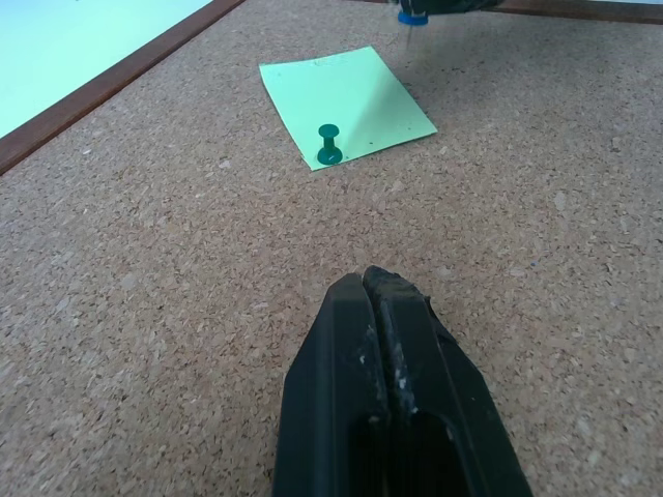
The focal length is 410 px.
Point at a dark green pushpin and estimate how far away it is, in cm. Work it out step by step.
Location: (328, 145)
Opposite edges: (329, 124), (329, 165)
Size in the image = 165 - 124 = 41 px
Real size ≈ 1.4 cm
Depth = focal length × real size / size in the image = 410 × 1.4 / 41 = 14.0 cm
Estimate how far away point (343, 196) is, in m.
0.132
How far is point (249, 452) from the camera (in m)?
0.085
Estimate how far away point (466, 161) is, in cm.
13.9
